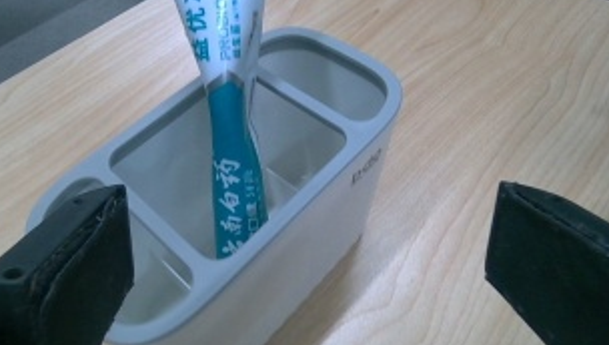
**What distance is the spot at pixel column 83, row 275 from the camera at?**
7.0 cm.

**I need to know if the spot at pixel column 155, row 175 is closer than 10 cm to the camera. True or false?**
False.

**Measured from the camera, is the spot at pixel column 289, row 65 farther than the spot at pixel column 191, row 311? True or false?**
True.

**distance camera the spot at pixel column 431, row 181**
29.0 cm.

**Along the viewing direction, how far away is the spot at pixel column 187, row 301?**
12.8 cm.

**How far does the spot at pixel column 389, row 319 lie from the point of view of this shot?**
23.8 cm.

